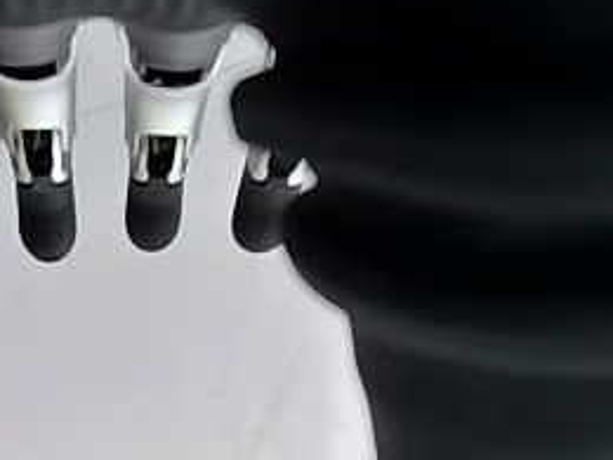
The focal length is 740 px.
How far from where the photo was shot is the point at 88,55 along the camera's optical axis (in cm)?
56.6

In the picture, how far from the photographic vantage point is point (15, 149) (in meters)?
0.152

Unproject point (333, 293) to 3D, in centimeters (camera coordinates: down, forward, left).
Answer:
(0.5, 6.5, -0.2)

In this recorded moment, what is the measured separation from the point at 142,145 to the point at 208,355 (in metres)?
0.604

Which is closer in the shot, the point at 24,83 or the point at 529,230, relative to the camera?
the point at 529,230

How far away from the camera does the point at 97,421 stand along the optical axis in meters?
0.659

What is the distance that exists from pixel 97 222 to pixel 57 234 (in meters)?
0.454

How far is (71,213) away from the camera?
168 millimetres

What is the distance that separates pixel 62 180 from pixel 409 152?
0.118 metres

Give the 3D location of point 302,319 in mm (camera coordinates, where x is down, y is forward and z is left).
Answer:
(96, 821, 5)

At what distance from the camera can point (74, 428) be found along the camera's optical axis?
64.3 cm

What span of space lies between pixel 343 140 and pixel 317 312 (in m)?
0.781

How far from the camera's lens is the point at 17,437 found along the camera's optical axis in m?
0.600

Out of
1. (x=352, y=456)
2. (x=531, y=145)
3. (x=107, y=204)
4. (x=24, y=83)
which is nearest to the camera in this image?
(x=531, y=145)

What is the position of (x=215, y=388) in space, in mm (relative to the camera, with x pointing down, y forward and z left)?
(162, 757, 93)

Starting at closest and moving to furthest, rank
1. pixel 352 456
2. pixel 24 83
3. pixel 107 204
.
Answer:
pixel 24 83 → pixel 107 204 → pixel 352 456

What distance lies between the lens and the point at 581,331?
5.4 centimetres

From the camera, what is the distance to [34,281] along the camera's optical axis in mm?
578

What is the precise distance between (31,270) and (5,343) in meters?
0.066

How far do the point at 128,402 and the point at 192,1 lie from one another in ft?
2.133

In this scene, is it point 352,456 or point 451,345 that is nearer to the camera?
point 451,345

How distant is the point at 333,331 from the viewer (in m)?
0.864

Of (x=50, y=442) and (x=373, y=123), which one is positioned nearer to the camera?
(x=373, y=123)
